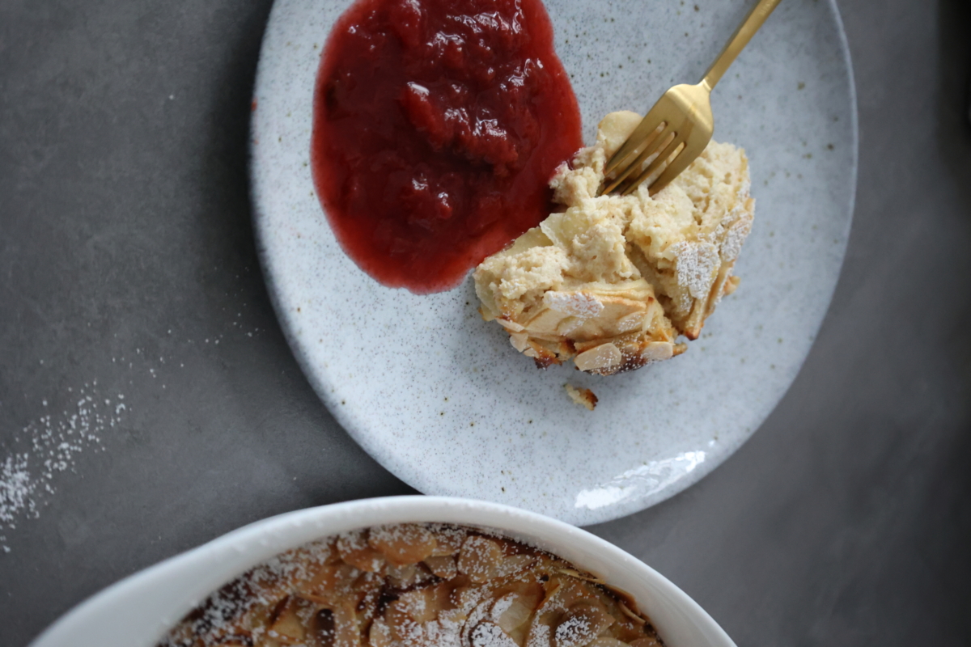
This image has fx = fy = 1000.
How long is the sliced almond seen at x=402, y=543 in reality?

0.8 in

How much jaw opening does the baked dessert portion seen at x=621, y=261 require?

3.1 in

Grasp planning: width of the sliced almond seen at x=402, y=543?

0.5 in

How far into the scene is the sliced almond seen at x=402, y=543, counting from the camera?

12.5 in

